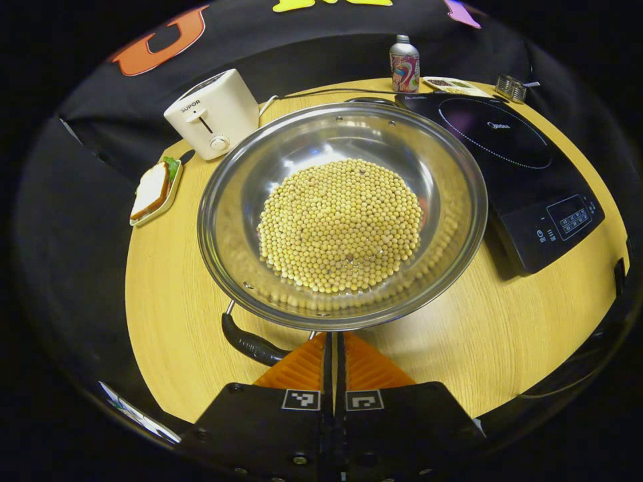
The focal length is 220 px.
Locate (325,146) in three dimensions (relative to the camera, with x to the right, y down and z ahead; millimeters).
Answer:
(2, -134, 246)

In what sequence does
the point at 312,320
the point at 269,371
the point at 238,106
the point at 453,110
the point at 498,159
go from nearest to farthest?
the point at 269,371, the point at 312,320, the point at 498,159, the point at 453,110, the point at 238,106

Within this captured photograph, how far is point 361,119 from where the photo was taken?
0.685 feet

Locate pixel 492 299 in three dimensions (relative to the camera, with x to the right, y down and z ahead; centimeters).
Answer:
(16.8, 6.6, 15.5)

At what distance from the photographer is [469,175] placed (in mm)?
140

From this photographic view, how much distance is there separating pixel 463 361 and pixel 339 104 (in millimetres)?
339

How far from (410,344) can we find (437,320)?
0.117ft

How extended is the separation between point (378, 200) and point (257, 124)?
0.316 meters

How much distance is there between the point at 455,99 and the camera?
0.747ft

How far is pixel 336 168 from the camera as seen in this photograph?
248 mm

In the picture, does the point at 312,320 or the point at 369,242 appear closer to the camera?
the point at 312,320

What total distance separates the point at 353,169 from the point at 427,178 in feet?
0.293

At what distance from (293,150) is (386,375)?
0.884 feet

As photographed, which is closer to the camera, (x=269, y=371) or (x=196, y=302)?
(x=269, y=371)

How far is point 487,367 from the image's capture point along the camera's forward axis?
0.127 m

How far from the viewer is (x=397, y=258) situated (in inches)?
7.54

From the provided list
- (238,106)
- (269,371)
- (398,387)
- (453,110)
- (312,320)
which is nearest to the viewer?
(398,387)

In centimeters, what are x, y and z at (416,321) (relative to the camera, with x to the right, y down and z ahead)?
(8.6, 8.4, 17.0)

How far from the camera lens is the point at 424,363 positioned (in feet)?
0.497

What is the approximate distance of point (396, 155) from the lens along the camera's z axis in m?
0.218

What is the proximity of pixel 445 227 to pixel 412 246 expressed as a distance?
40 mm

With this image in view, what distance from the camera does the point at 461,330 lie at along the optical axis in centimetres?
15.4

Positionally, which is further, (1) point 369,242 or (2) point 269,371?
(1) point 369,242
